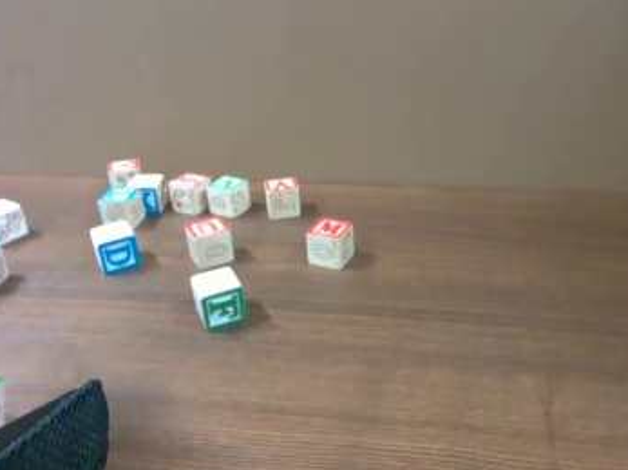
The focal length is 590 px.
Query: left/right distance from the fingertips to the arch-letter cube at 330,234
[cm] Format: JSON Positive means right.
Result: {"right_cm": -5.2}
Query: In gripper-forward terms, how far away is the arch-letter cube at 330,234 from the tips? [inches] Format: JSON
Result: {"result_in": 14.0}
